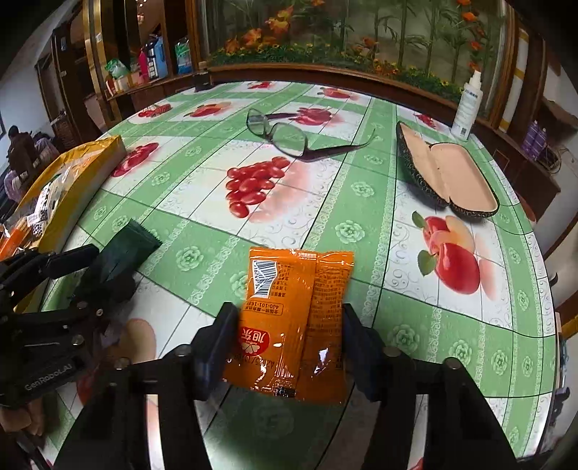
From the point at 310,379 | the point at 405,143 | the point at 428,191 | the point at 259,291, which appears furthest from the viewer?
the point at 405,143

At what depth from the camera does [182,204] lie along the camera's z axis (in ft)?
0.60

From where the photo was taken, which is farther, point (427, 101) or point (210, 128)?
point (427, 101)

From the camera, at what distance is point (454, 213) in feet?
0.60

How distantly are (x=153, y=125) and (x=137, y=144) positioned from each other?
0.08 m

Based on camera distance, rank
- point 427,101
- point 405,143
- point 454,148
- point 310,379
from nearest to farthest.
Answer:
point 310,379 → point 405,143 → point 454,148 → point 427,101

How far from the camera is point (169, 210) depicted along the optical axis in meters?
0.18

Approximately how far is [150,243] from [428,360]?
216 mm

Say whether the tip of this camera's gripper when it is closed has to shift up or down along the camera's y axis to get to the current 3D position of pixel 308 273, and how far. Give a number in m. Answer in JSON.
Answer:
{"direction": "up", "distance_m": 0.023}

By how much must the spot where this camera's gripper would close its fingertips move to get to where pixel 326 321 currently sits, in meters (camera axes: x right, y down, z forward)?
(0.020, 0.001, -0.019)

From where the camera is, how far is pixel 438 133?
321 mm

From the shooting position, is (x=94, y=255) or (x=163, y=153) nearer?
(x=94, y=255)

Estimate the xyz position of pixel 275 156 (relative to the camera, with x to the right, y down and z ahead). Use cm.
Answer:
(-1.1, -10.2, 22.8)

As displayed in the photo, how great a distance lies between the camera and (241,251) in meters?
0.15

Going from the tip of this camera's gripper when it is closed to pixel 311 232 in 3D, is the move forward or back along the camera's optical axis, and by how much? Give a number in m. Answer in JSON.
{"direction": "forward", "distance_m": 0.035}

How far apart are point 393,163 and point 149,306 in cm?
28.3

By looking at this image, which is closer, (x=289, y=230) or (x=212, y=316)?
(x=212, y=316)

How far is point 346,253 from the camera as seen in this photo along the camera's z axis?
13.7cm

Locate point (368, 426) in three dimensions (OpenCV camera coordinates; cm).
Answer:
(4.5, 9.5, 8.5)

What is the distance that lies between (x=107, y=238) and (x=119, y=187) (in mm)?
90

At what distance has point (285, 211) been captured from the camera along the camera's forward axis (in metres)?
0.18

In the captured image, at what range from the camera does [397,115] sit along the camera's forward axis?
0.35 metres

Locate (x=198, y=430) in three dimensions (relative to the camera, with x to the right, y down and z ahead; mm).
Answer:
(-24, 49, 42)

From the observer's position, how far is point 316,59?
866 mm

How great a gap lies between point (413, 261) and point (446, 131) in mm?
417

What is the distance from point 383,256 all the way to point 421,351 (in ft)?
0.24

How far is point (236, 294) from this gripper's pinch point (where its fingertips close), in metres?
0.03
